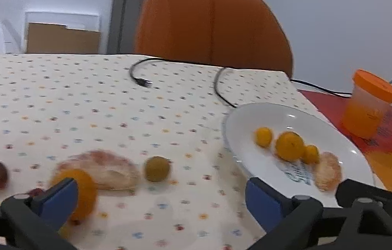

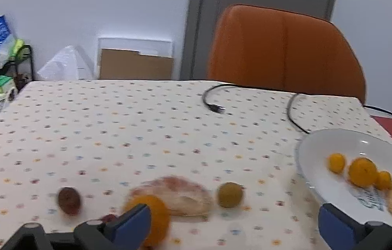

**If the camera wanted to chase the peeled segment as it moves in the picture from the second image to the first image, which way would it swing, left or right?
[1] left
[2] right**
[1]

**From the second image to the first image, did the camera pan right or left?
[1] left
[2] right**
[2]

